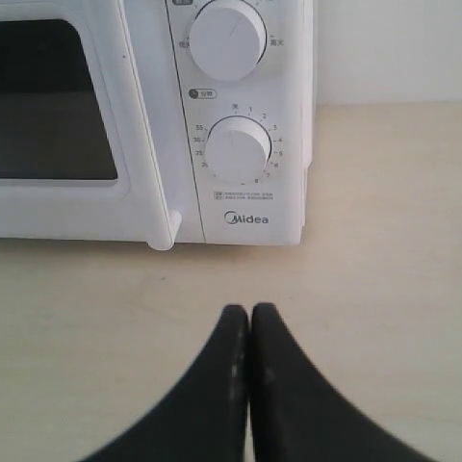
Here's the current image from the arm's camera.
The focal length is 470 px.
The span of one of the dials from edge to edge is 44 mm.
